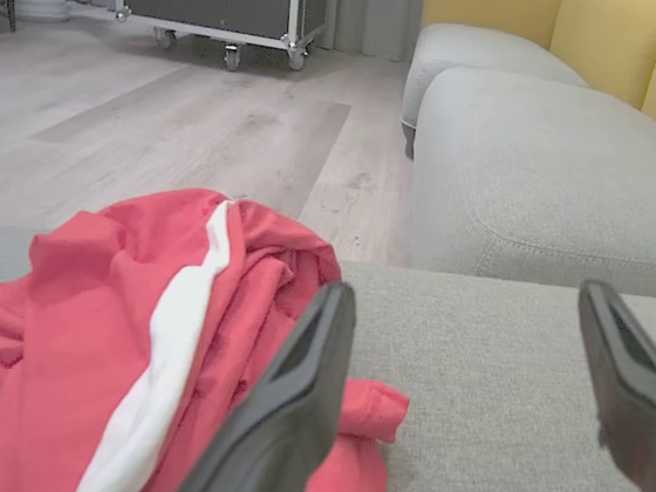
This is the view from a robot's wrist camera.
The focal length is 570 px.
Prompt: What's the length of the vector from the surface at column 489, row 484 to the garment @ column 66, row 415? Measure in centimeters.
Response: I'd say 16.0 centimeters.

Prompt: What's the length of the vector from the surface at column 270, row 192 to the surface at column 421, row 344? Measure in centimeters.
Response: I'd say 115.8 centimeters.

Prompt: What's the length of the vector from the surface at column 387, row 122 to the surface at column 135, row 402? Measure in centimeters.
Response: I'd say 205.2 centimeters.

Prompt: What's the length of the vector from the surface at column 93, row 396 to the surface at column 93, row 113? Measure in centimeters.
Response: I'd say 181.6 centimeters.

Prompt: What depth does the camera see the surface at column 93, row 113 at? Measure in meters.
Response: The surface at column 93, row 113 sits about 1.857 meters away.

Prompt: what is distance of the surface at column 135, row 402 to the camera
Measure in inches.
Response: Roughly 7.3 inches.

